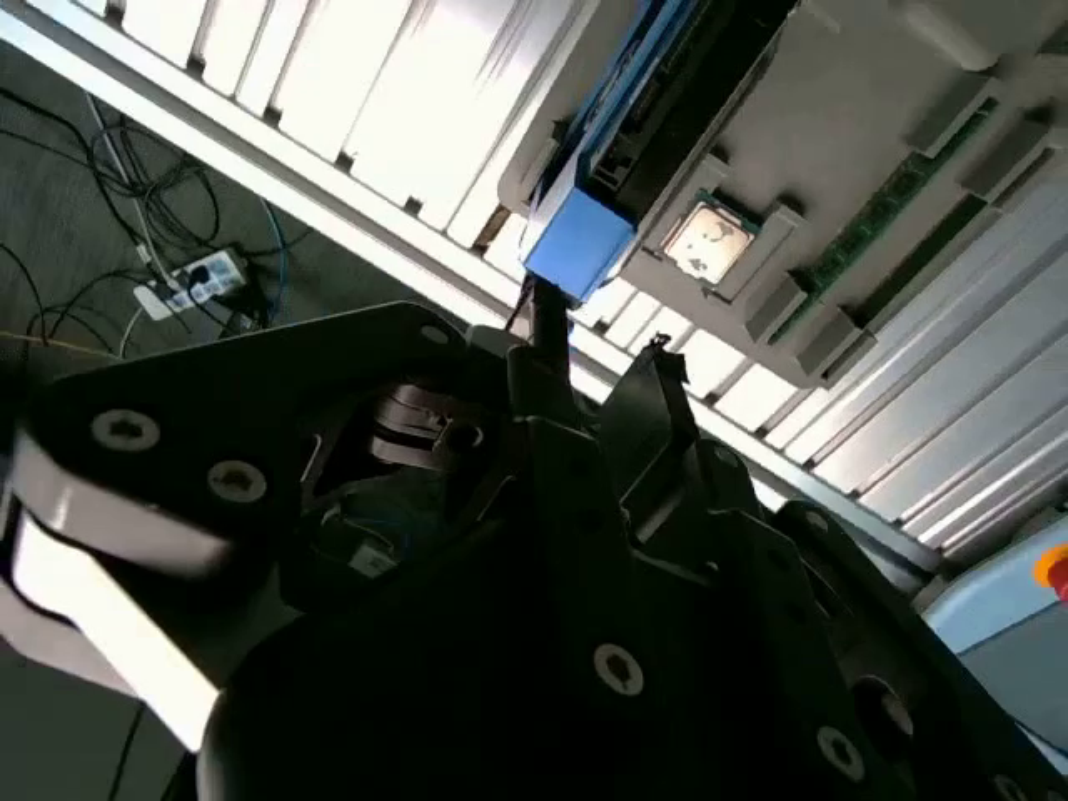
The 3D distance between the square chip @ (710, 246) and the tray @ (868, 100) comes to 0.09 metres.
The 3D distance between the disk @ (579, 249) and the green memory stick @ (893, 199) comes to 0.20 metres.
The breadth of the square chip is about 0.03 metres.
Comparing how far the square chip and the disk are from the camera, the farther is the square chip.
